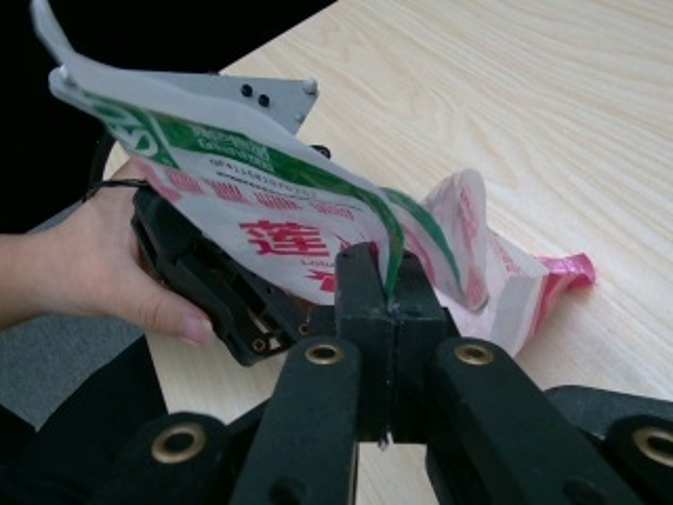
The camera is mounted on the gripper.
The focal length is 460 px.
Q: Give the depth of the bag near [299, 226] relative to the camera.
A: approximately 12.7 cm
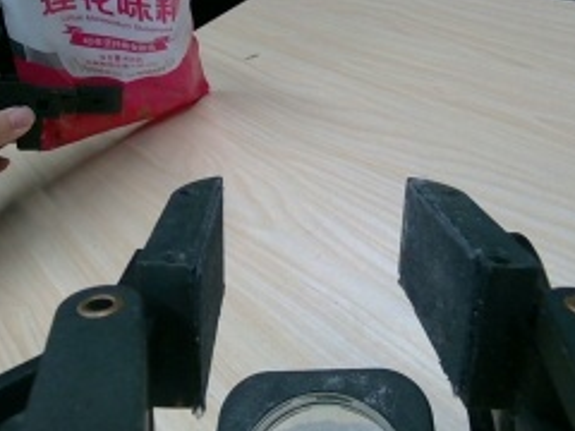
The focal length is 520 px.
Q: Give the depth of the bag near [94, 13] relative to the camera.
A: approximately 34.6 cm
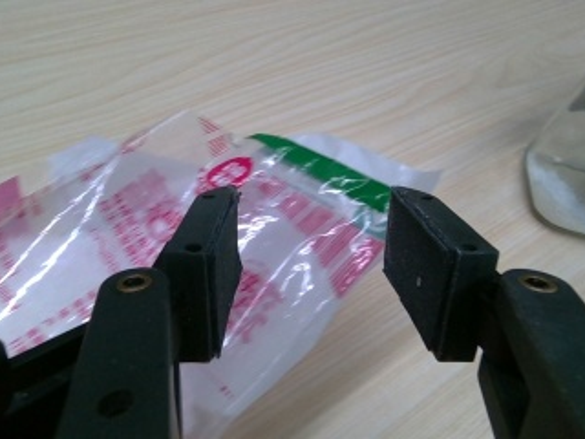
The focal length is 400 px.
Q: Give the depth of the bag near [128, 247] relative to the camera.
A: approximately 15.1 cm
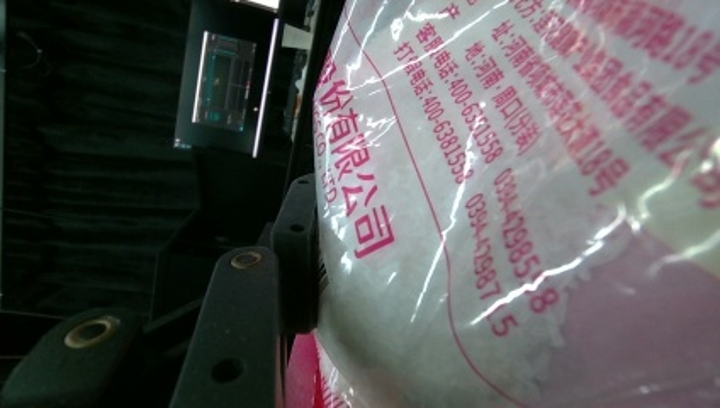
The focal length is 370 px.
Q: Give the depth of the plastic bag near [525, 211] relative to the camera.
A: approximately 6.4 cm
